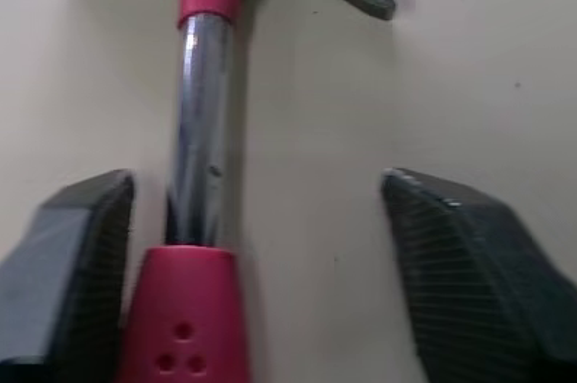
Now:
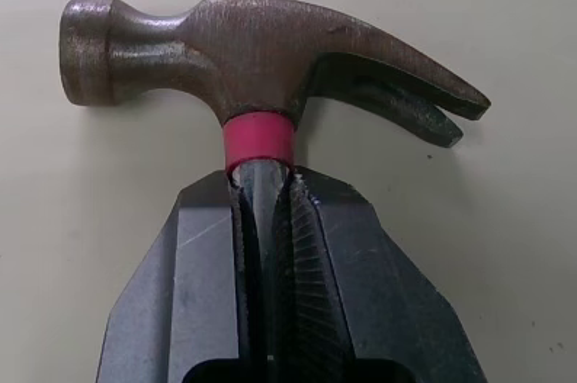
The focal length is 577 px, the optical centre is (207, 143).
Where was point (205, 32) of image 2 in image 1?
moved
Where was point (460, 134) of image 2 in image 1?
moved
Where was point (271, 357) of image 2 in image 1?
moved
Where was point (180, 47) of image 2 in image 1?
moved
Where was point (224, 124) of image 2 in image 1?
moved
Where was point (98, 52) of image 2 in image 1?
moved
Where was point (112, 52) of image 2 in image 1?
moved
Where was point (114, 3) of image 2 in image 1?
moved
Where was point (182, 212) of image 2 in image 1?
on the gripper
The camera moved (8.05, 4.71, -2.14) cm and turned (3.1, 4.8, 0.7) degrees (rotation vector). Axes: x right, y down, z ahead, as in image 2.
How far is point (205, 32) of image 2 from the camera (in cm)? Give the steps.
In image 1: it moved, so can't triangulate
Depth by eye ≈ 10.2 cm
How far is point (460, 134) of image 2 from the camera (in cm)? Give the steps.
In image 1: it moved, so can't triangulate
Depth by eye ≈ 10.4 cm
